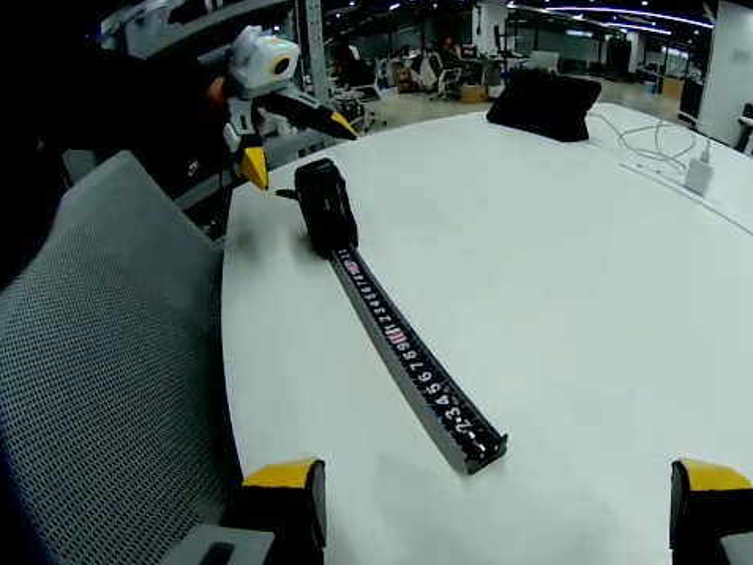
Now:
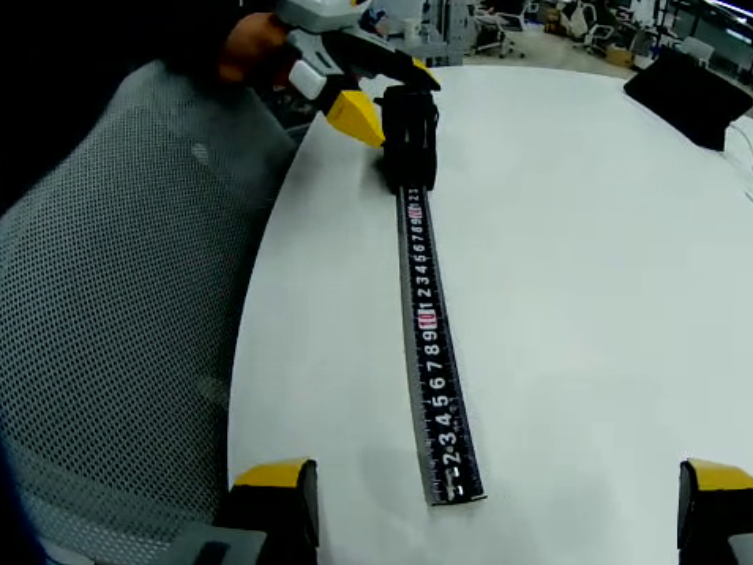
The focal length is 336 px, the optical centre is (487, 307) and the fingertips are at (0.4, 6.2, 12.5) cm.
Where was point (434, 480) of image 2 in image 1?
[458, 448]
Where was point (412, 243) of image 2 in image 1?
[359, 287]
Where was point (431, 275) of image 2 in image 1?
[385, 305]
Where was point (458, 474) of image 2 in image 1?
[474, 435]
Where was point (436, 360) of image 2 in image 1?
[416, 361]
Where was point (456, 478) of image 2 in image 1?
[474, 439]
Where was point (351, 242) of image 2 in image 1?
[304, 304]
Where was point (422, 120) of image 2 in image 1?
[334, 186]
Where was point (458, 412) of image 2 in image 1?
[452, 390]
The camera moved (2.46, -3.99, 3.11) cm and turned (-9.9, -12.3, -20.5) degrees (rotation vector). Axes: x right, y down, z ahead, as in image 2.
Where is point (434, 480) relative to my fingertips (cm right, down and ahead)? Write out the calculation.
In image 1: (458, 448)
Lens distortion: too large to triangulate
Depth ≈ 13.9 cm
Right of the camera ≈ -2.4 cm
Down from the camera ≈ 8.0 cm
From the fingertips = (right, down, depth) − fingertips = (-2.4, 8.0, 13.9) − (0.4, 6.2, 12.5) = (-2.8, 1.8, 1.4) cm
Would closing now pinch that exact spot? maybe
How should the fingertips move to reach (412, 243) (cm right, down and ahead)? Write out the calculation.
In image 1: (359, 287)
Lens distortion: too large to triangulate
Depth ≈ 22.4 cm
Right of the camera ≈ -5.1 cm
Down from the camera ≈ -4.4 cm
From the fingertips = (right, down, depth) − fingertips = (-5.1, -4.4, 22.4) − (0.4, 6.2, 12.5) = (-5.5, -10.6, 9.9) cm
Would closing now pinch that exact spot? no
